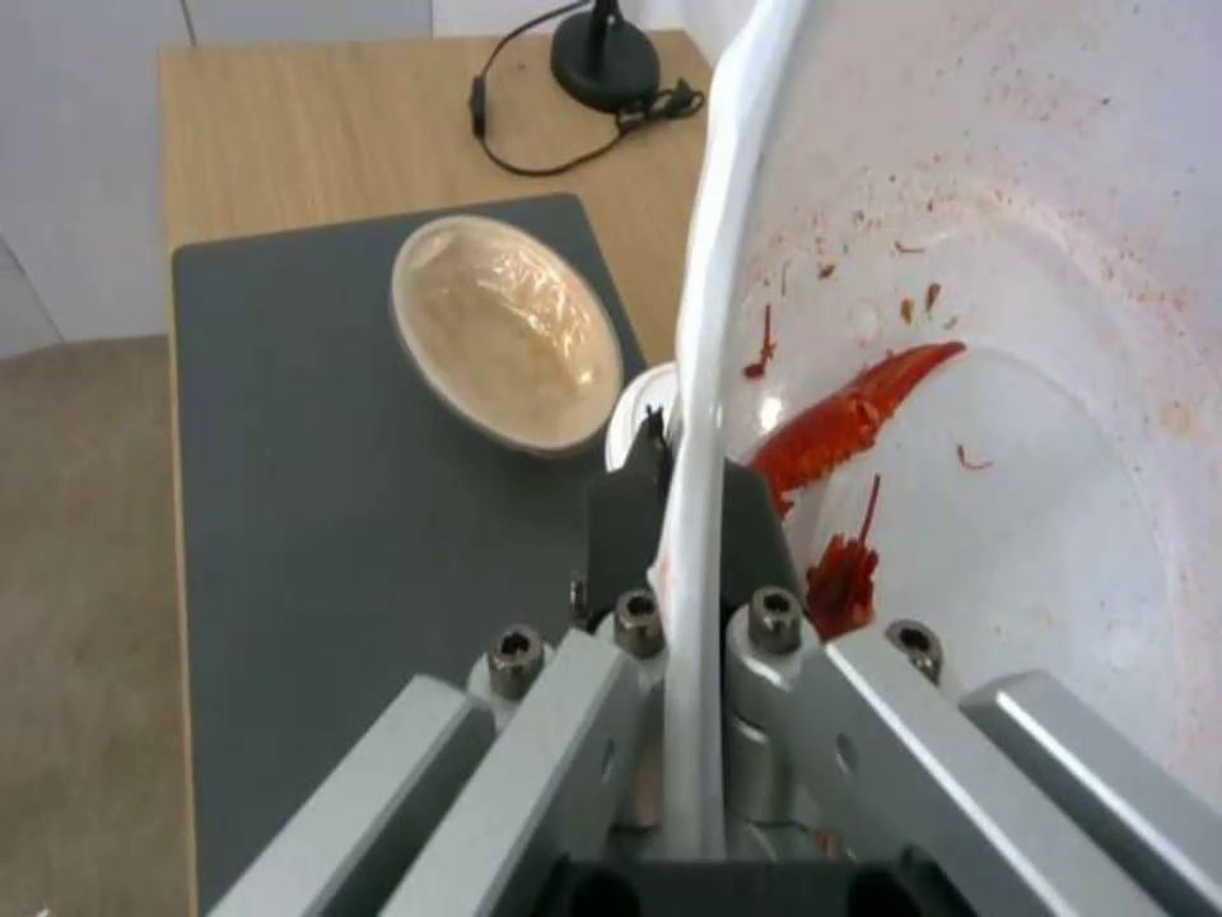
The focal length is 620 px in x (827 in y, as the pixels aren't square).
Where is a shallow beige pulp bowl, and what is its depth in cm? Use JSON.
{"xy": [507, 333], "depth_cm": 55.3}
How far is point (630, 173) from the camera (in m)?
0.745
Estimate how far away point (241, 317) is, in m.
0.541
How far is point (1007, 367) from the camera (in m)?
0.169
